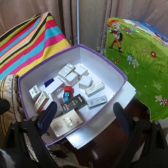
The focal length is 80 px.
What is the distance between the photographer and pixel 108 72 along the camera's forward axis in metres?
0.285

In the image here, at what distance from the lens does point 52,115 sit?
0.091m

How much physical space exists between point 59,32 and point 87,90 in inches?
11.49

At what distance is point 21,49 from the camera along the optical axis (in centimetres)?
33.0

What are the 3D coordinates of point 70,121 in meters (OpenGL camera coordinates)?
(-0.041, -0.109, -0.210)

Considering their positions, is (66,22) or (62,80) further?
(66,22)

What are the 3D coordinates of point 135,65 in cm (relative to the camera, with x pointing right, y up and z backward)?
(30.8, 11.2, -39.9)

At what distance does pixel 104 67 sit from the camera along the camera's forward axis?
11.37 inches

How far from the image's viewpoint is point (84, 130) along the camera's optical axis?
235mm

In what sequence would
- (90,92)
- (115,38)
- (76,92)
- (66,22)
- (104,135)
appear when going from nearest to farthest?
(90,92), (76,92), (115,38), (66,22), (104,135)

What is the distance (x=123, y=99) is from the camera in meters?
0.300

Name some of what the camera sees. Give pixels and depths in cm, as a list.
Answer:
- purple box (100, 56): 27.1 cm
- little boxes (71, 78): 29.7 cm
- toy car (68, 93): 27.8 cm

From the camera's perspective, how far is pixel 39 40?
31.7cm

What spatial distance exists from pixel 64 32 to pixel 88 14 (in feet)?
1.006

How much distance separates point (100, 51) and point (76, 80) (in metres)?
0.845

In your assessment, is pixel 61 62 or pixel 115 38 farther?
pixel 115 38

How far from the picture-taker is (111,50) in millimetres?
512

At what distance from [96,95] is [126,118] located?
234 millimetres
